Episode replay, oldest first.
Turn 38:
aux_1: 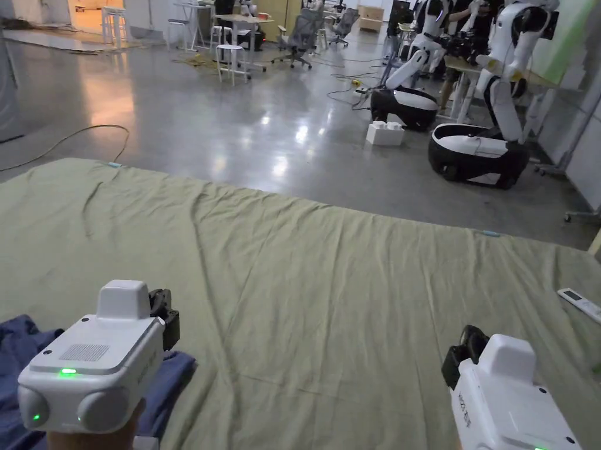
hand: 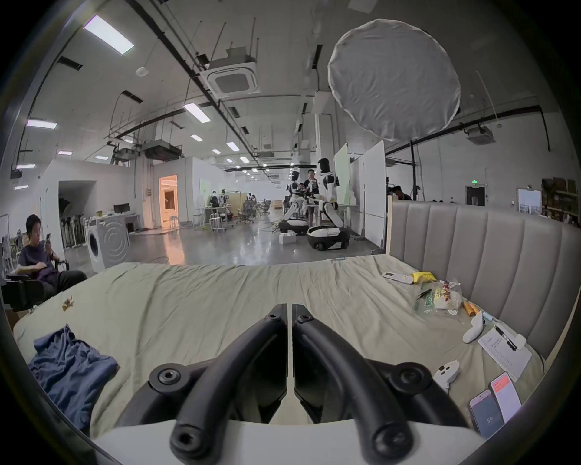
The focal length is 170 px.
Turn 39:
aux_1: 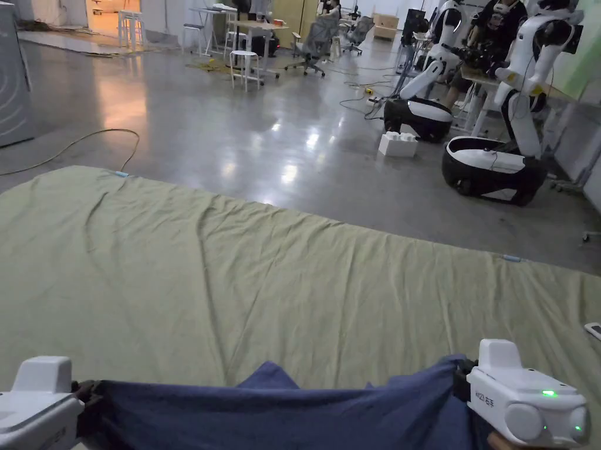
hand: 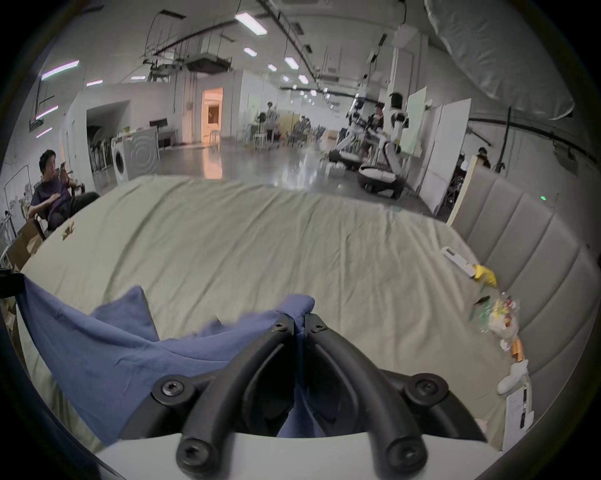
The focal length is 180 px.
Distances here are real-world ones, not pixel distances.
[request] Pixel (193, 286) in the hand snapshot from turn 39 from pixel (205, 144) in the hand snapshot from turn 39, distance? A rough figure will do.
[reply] 23 feet.
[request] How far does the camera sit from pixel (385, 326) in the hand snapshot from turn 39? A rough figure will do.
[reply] 1 foot.
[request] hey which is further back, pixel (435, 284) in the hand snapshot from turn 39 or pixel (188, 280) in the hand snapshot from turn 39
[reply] Pixel (435, 284) in the hand snapshot from turn 39.
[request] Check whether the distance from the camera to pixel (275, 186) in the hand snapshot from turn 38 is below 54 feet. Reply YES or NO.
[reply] YES.
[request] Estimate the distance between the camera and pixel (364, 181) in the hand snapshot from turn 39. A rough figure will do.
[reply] 8 feet.
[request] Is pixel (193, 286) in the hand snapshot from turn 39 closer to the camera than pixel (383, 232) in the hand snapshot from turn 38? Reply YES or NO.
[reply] YES.
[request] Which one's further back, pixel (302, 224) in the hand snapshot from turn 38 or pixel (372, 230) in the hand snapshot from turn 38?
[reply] Pixel (302, 224) in the hand snapshot from turn 38.
